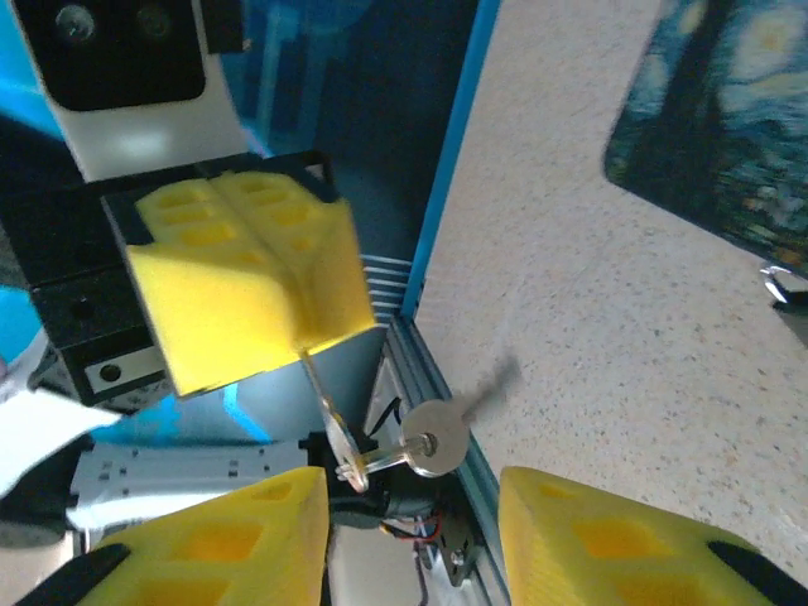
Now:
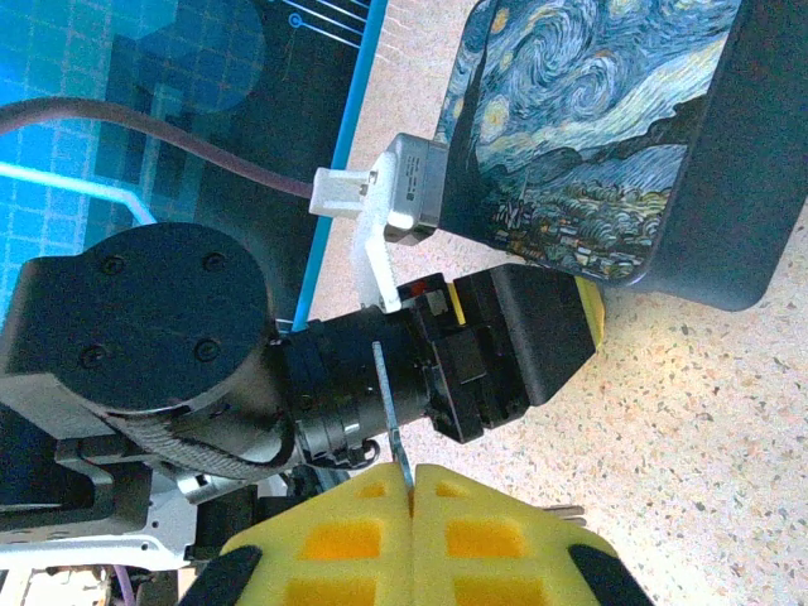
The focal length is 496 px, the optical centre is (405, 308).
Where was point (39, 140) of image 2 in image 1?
hidden
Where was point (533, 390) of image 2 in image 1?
moved
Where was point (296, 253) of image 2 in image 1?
[416, 188]
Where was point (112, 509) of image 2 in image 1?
moved
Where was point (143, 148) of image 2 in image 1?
[259, 79]
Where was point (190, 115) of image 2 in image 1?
[306, 38]
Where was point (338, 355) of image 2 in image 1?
moved
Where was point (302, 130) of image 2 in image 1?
[425, 47]
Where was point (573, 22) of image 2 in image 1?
out of view
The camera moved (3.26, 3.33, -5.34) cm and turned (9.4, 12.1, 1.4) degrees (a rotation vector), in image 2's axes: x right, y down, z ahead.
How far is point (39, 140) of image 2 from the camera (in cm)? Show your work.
In image 1: hidden, so can't triangulate
Depth ≈ 60.8 cm
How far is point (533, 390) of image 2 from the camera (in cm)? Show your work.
In image 1: it moved, so can't triangulate
Depth ≈ 19.7 cm
